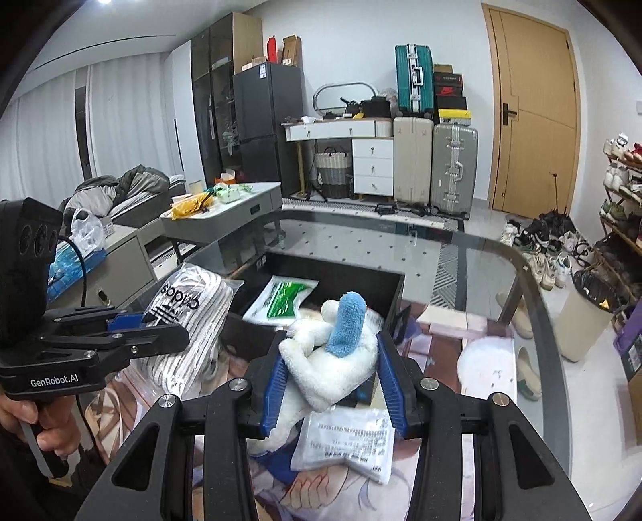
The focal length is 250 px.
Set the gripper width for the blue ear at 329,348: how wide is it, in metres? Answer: 0.012 m.
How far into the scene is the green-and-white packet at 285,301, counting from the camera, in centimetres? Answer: 28.0 cm.
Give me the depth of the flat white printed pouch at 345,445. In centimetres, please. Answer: 17.0 cm.
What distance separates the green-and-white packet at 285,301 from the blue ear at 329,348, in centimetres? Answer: 18.1 cm.
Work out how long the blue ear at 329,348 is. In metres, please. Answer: 0.029 m.
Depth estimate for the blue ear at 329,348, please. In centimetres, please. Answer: 10.7 cm.
